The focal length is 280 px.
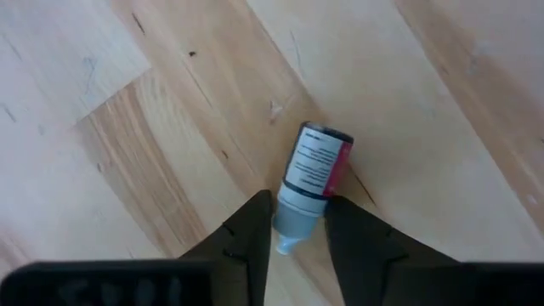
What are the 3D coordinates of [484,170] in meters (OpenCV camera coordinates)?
(0.083, 0.006, 0.108)

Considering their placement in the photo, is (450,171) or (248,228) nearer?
(248,228)

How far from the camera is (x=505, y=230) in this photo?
110mm

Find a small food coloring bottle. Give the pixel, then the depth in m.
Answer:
(314, 173), 0.089 m

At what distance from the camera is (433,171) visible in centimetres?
10.8

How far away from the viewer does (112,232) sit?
11.3cm

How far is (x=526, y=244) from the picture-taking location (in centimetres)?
11.0

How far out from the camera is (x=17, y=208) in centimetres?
11.3

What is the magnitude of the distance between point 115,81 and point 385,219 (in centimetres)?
12.1

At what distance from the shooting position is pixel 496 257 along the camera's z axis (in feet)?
0.364

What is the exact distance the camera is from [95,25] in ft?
0.345

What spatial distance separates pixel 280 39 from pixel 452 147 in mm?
79

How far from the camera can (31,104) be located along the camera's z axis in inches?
4.28

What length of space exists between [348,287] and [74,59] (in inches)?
5.07

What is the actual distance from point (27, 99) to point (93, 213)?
0.172 feet

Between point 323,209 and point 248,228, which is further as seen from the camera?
point 323,209

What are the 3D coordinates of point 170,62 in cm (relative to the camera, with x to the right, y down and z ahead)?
(-4.0, -3.6, 10.6)
